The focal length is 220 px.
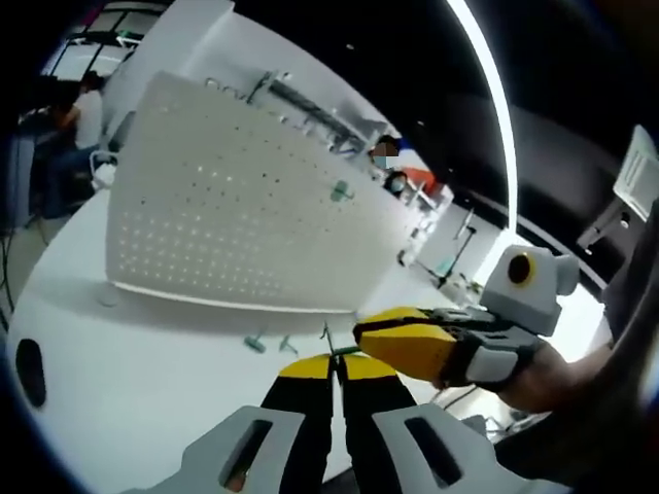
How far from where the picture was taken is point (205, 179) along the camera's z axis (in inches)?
10.95

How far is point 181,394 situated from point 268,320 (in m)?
0.271

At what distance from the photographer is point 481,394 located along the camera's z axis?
0.532 metres

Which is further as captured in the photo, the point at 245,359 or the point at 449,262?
the point at 449,262

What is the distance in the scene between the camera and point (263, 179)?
1.086 feet

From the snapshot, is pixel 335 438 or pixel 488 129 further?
pixel 488 129

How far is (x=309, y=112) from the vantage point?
2420mm

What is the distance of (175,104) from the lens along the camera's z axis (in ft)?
0.623

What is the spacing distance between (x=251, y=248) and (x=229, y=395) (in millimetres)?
261

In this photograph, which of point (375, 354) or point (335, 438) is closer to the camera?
point (375, 354)

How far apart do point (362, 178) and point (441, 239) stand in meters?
5.135

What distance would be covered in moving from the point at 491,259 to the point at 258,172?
18.287 ft

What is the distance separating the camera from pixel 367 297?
706 millimetres

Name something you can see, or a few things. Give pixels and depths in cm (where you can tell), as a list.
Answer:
- perforated mounting plate (237, 211): 33.5 cm
- white desk (154, 355)

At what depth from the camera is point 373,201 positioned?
48.6 centimetres

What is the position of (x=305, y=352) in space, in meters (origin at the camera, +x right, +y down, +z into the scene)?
(-0.058, 0.214, 0.426)

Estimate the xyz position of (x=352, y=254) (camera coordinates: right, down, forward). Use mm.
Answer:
(50, 9, 547)

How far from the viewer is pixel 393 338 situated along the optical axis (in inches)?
3.60
